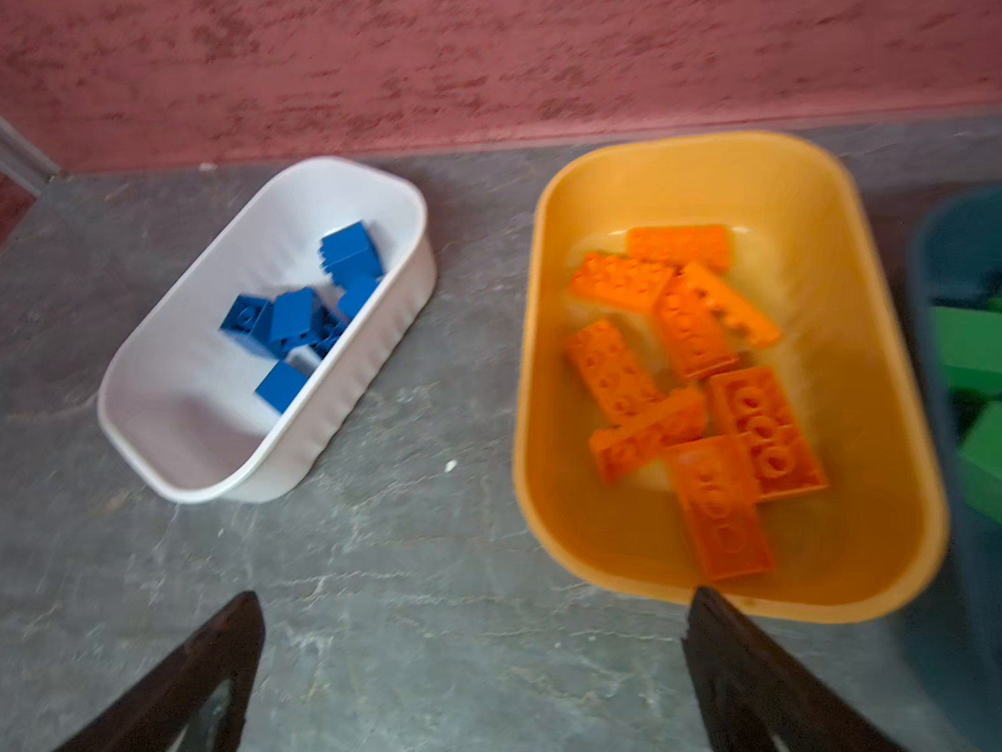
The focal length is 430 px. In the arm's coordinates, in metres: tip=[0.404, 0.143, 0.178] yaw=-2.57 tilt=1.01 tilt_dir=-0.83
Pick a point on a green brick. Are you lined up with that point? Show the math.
Green brick: at (979, 339)
Spot straight below the gripper: (543, 628)
Offset right in the image ≈ 0.225 m
Offset up in the image ≈ 0.111 m
Image right, in the arm's axes = (cos(yaw), sin(yaw)) = (cos(-2.57), sin(-2.57)) = (-0.841, -0.541)
Image up, in the arm's axes = (-sin(yaw), cos(yaw)) = (0.541, -0.841)
Move = offset right × image right + offset up × image up = 0.225 × (-0.841, -0.541) + 0.111 × (0.541, -0.841) = (-0.129, -0.215) m
Target = tip + move = (0.404, 0.143) + (-0.129, -0.215) = (0.275, -0.072) m
Length of the move = √((-0.129)² + (-0.215)²) = 0.251 m
Lined up (within 0.02 m)? 0.251 ≥ 0.02, so no
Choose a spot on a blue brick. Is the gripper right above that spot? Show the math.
Blue brick: at (280, 385)
Spot straight below the gripper: (543, 628)
Offset right in the image ≈ -0.178 m
Offset up in the image ≈ 0.151 m
Image right, in the arm's axes = (cos(yaw), sin(yaw)) = (cos(-2.57), sin(-2.57)) = (-0.841, -0.541)
Image up, in the arm's axes = (-sin(yaw), cos(yaw)) = (0.541, -0.841)
Move = offset right × image right + offset up × image up = -0.178 × (-0.841, -0.541) + 0.151 × (0.541, -0.841) = (0.231, -0.031) m
Target = tip + move = (0.404, 0.143) + (0.231, -0.031) = (0.635, 0.112) m
Length of the move = √(0.231² + (-0.031)²) = 0.233 m
Lined up (within 0.02 m)? 0.233 ≥ 0.02, so no
